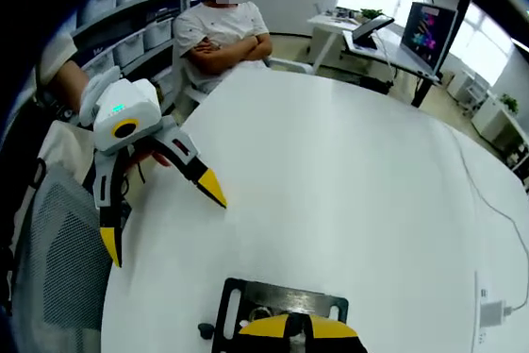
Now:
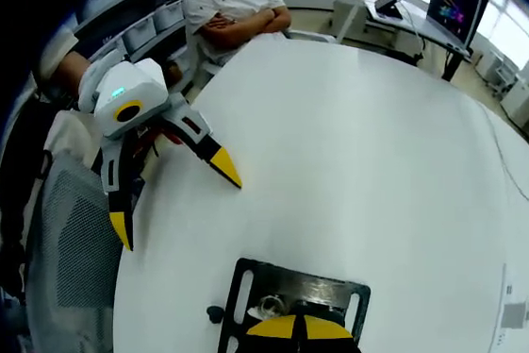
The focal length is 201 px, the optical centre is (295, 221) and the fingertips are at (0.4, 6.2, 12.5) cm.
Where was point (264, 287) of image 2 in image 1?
[252, 300]
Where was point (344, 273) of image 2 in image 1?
[324, 286]
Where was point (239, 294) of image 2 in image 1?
[227, 311]
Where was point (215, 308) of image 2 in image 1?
[205, 325]
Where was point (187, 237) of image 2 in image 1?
[175, 256]
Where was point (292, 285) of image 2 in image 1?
[278, 298]
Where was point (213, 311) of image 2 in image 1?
[204, 327]
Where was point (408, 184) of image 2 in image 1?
[380, 204]
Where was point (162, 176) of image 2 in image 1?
[149, 199]
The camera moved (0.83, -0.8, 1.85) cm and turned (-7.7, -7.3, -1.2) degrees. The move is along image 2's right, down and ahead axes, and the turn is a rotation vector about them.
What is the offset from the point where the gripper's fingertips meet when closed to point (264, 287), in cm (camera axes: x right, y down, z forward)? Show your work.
In image 1: (252, 300)
Lens distortion: too large to triangulate
Estimated depth ≈ 14.9 cm
Right of the camera ≈ -2.4 cm
Down from the camera ≈ 5.1 cm
Offset = (right, down, depth) - fingertips = (-2.4, 5.1, 14.9) - (0.4, 6.2, 12.5) = (-2.8, -1.1, 2.4) cm
Between the fingers? no
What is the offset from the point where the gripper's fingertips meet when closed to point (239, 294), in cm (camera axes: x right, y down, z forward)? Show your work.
In image 1: (227, 311)
Lens distortion: too large to triangulate
Estimated depth ≈ 18.7 cm
Right of the camera ≈ -5.7 cm
Down from the camera ≈ 7.4 cm
Offset = (right, down, depth) - fingertips = (-5.7, 7.4, 18.7) - (0.4, 6.2, 12.5) = (-6.1, 1.2, 6.2) cm
Between the fingers? no
